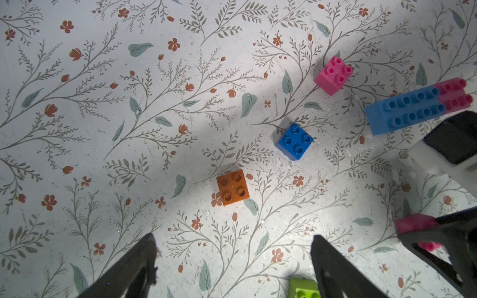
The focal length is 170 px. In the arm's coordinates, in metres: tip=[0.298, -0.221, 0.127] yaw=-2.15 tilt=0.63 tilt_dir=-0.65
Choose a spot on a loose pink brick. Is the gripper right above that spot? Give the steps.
Loose pink brick: pixel (334, 74)
Going straight down, the gripper lands at: (234, 208)
Gap right in the picture ≈ 0.127 m
Gap up in the picture ≈ 0.155 m
Picture right, in the arm's axes = (cos(yaw), sin(yaw)) = (cos(-2.15), sin(-2.15)) = (-0.547, -0.837)
Picture up, in the arm's axes = (-sin(yaw), cos(yaw)) = (0.837, -0.547)
Move = gap right × picture right + gap up × picture up = 0.127 × (-0.547, -0.837) + 0.155 × (0.837, -0.547) = (0.060, -0.191) m
Goal = tip + move = (0.298, -0.221) + (0.060, -0.191) = (0.358, -0.412) m
Length of the move = √(0.060² + (-0.191)²) = 0.200 m
Lined up (within 0.02 m)? 0.200 ≥ 0.02, so no
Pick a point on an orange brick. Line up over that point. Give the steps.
Orange brick: pixel (233, 187)
Going straight down, the gripper lands at: (234, 208)
Gap right in the picture ≈ -0.001 m
Gap up in the picture ≈ 0.026 m
Picture right, in the arm's axes = (cos(yaw), sin(yaw)) = (cos(-2.15), sin(-2.15)) = (-0.547, -0.837)
Picture up, in the arm's axes = (-sin(yaw), cos(yaw)) = (0.837, -0.547)
Move = gap right × picture right + gap up × picture up = -0.001 × (-0.547, -0.837) + 0.026 × (0.837, -0.547) = (0.022, -0.013) m
Goal = tip + move = (0.298, -0.221) + (0.022, -0.013) = (0.320, -0.234) m
Length of the move = √(0.022² + (-0.013)²) = 0.026 m
Lined up to begin with (within 0.02 m)? 0.026 ≥ 0.02, so no
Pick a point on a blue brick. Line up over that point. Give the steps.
Blue brick: pixel (294, 140)
Going straight down, the gripper lands at: (234, 208)
Gap right in the picture ≈ 0.071 m
Gap up in the picture ≈ 0.075 m
Picture right, in the arm's axes = (cos(yaw), sin(yaw)) = (cos(-2.15), sin(-2.15)) = (-0.547, -0.837)
Picture up, in the arm's axes = (-sin(yaw), cos(yaw)) = (0.837, -0.547)
Move = gap right × picture right + gap up × picture up = 0.071 × (-0.547, -0.837) + 0.075 × (0.837, -0.547) = (0.024, -0.100) m
Goal = tip + move = (0.298, -0.221) + (0.024, -0.100) = (0.322, -0.321) m
Length of the move = √(0.024² + (-0.100)²) = 0.103 m
Lined up to begin with (within 0.02 m)? 0.103 ≥ 0.02, so no
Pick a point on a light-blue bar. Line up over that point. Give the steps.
Light-blue bar: pixel (405, 110)
Going straight down, the gripper lands at: (234, 208)
Gap right in the picture ≈ 0.173 m
Gap up in the picture ≈ 0.096 m
Picture right, in the arm's axes = (cos(yaw), sin(yaw)) = (cos(-2.15), sin(-2.15)) = (-0.547, -0.837)
Picture up, in the arm's axes = (-sin(yaw), cos(yaw)) = (0.837, -0.547)
Move = gap right × picture right + gap up × picture up = 0.173 × (-0.547, -0.837) + 0.096 × (0.837, -0.547) = (-0.014, -0.197) m
Goal = tip + move = (0.298, -0.221) + (-0.014, -0.197) = (0.284, -0.418) m
Length of the move = √((-0.014)² + (-0.197)²) = 0.197 m
Lined up to begin with (within 0.02 m)? 0.197 ≥ 0.02, so no
